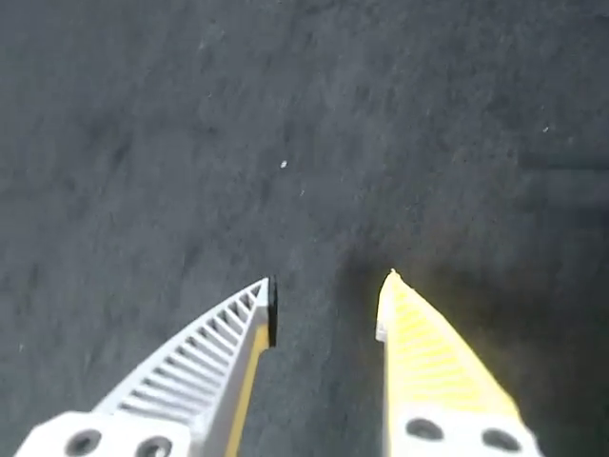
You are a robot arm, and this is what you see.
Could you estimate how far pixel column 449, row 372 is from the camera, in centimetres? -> 8.8 centimetres.
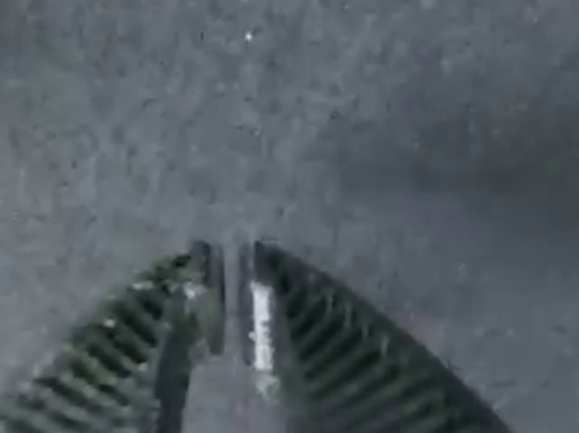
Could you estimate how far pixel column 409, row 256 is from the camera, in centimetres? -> 15.1 centimetres.
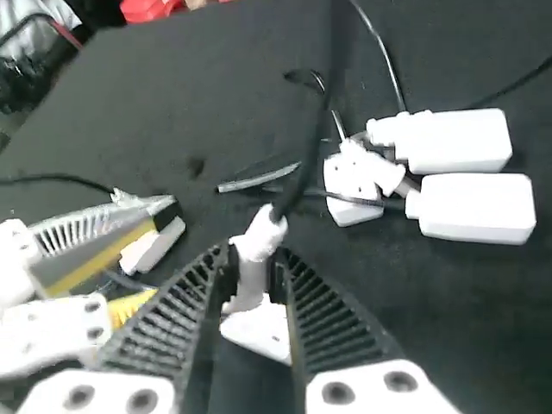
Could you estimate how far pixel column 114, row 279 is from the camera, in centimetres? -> 31.2 centimetres.
